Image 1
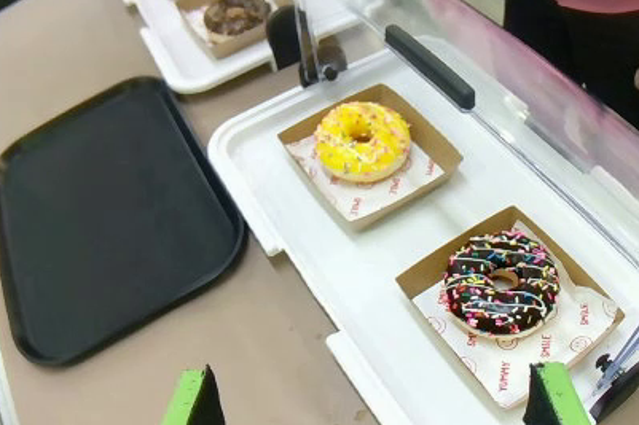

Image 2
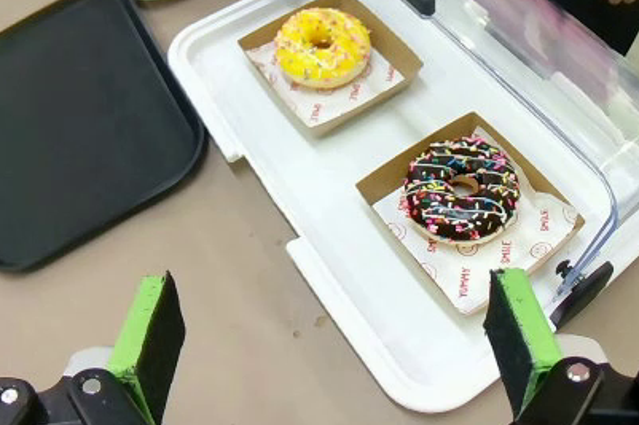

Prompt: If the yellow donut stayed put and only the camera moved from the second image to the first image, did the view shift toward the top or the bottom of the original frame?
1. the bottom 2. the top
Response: 2

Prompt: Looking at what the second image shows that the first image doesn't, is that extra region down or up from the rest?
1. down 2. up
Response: 1

